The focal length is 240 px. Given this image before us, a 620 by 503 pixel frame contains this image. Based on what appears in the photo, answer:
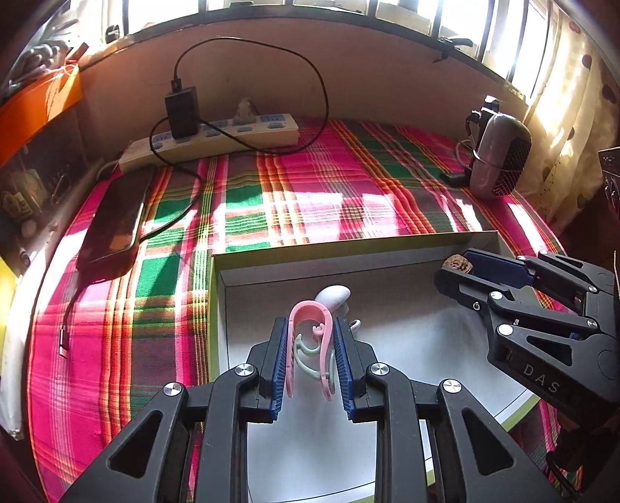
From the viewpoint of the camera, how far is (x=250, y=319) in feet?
0.477

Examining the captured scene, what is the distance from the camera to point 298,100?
346mm

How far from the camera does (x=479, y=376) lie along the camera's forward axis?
0.128m

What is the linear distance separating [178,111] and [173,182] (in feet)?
0.331

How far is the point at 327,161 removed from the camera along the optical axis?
27.4cm

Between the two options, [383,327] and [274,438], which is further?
[383,327]

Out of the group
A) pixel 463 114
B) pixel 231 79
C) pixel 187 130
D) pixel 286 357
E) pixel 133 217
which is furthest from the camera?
pixel 463 114

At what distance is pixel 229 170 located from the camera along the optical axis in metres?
0.250

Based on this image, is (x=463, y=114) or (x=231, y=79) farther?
(x=463, y=114)

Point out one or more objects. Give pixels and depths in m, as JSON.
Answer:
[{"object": "phone", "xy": [116, 220], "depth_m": 0.175}, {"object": "matt white cardboard tray", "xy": [387, 266], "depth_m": 0.177}]

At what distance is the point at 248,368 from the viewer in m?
0.076

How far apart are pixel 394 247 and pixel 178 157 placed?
0.911 ft

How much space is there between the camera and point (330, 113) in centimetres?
37.9

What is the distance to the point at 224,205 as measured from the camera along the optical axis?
21.0 cm

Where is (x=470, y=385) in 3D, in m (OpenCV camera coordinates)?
(0.113, 0.086, 0.124)

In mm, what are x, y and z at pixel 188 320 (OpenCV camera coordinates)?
(-81, 38, 142)

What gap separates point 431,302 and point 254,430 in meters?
0.150

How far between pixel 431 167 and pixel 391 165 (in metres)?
0.078
